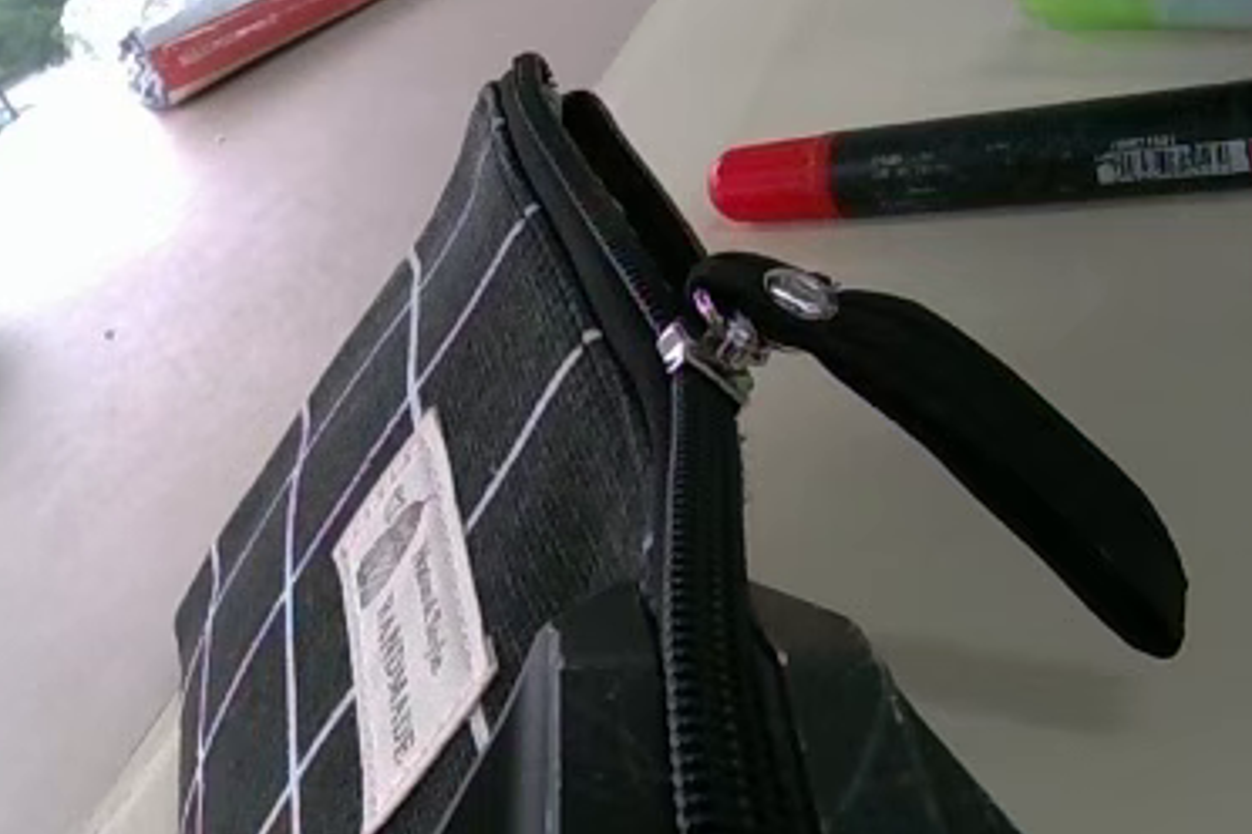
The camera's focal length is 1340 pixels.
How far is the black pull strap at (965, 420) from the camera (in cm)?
12.2
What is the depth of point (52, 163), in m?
0.560
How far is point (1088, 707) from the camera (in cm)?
17.0
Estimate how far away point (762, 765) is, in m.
0.069
